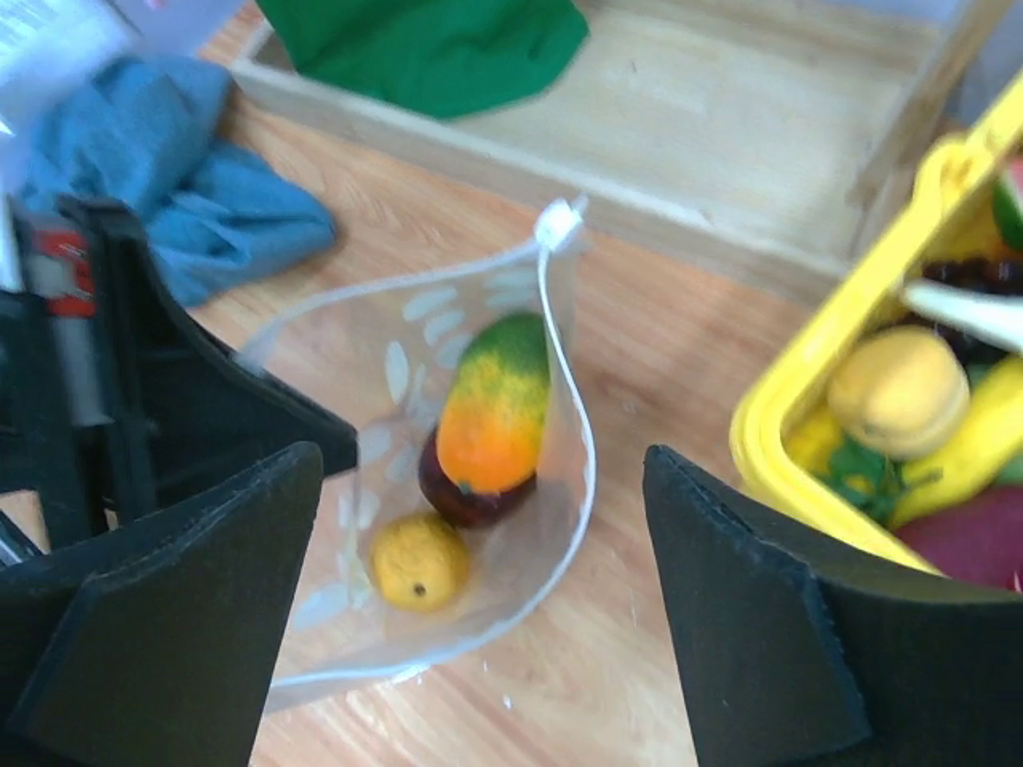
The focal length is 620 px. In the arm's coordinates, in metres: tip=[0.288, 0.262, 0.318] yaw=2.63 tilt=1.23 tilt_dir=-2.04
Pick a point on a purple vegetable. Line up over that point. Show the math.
Purple vegetable: pixel (971, 539)
Where the gripper would land: (551, 562)
Gap right in the image ~ 0.211 m
Gap up in the image ~ -0.002 m
Image right, in the arm's axes = (cos(yaw), sin(yaw)) = (cos(2.63), sin(2.63)) = (-0.872, 0.490)
Image up, in the arm's axes = (-sin(yaw), cos(yaw)) = (-0.490, -0.872)
Move = gap right * image right + gap up * image up = 0.211 * (-0.872, 0.490) + (-0.002) * (-0.490, -0.872) = (-0.183, 0.105) m
Target = tip + move = (0.288, 0.262) + (-0.183, 0.105) = (0.105, 0.367) m
Length of the move = sqrt((-0.183)**2 + 0.105**2) = 0.211 m
Lined up before moving (within 0.02 m)? 0.211 >= 0.02, so no
